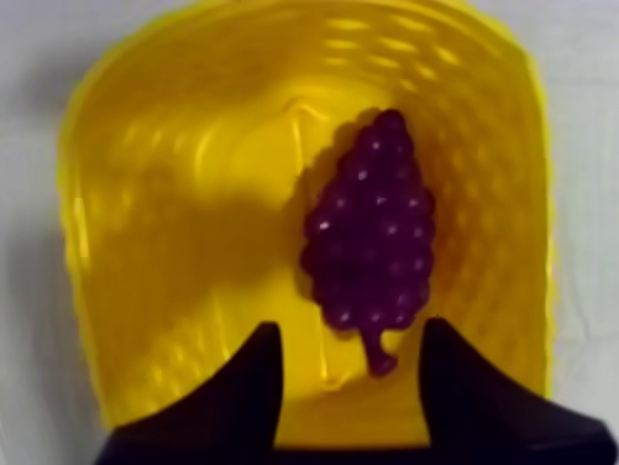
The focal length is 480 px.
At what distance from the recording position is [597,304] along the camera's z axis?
0.908 feet

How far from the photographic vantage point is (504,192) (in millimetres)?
186

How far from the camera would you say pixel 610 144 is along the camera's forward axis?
263mm

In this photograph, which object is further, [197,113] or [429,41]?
[197,113]

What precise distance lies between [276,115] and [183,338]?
139mm

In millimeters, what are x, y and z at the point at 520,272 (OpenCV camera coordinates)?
(85, 16, 180)

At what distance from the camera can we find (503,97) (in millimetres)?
172

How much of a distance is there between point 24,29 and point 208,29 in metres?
0.215

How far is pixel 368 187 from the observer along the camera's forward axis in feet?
0.783

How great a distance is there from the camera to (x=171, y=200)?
0.262 meters

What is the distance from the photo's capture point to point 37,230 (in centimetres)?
30.4

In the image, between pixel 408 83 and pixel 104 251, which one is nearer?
pixel 104 251

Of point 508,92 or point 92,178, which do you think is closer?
point 508,92

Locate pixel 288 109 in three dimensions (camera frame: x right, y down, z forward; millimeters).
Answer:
(-13, -71, 272)

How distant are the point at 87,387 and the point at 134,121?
214 mm

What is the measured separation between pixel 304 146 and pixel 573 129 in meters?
0.171

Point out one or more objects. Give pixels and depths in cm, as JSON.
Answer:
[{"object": "grapes", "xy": [373, 228], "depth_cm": 23.9}, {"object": "basket", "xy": [160, 198], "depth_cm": 25.2}]

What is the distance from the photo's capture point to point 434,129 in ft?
0.786
